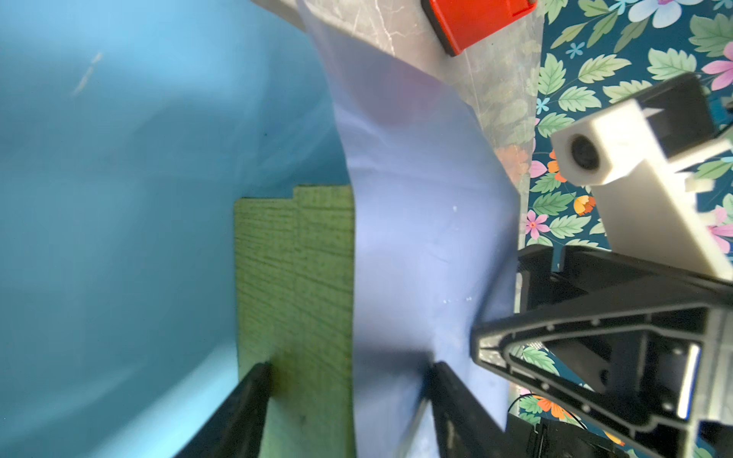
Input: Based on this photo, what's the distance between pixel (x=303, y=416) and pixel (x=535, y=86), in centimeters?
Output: It comes to 65.6 centimeters.
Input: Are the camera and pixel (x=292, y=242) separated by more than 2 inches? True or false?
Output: True.
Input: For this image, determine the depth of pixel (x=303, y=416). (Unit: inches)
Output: Pixel (x=303, y=416) sits about 3.2 inches away.
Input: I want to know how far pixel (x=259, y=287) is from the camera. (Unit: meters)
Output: That's 0.098 meters.
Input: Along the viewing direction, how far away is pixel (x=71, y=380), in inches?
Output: Approximately 3.1 inches.
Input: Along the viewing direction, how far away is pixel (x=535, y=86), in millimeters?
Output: It's 509 millimeters away.
